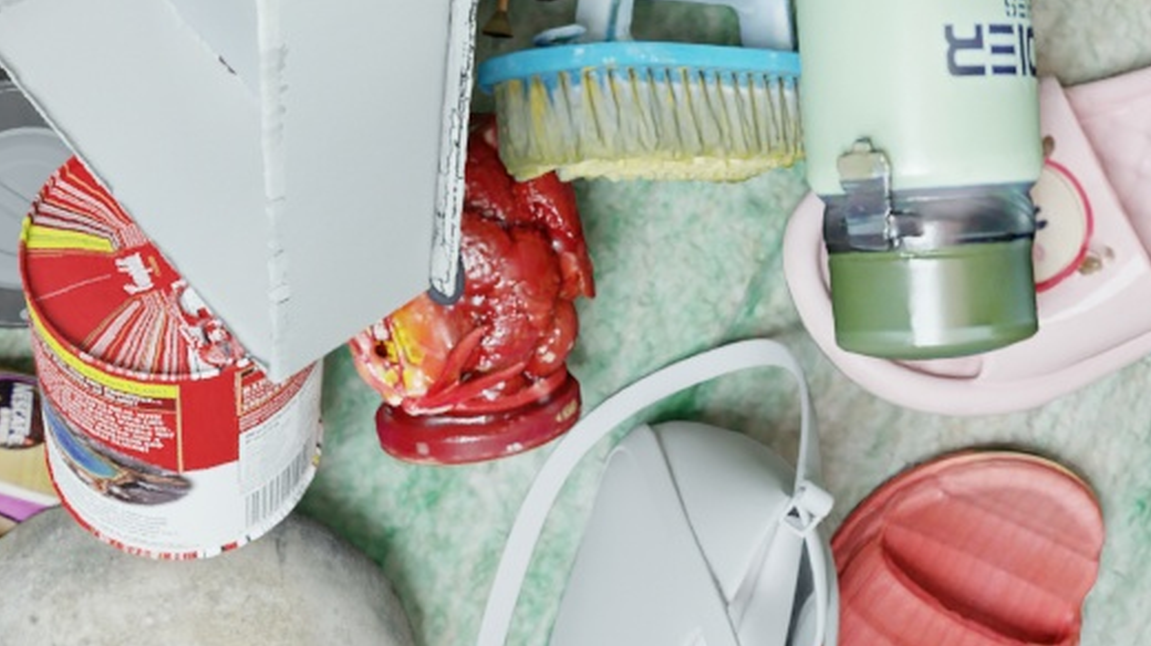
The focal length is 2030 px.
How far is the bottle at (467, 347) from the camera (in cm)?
66.5
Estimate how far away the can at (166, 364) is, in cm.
61.1
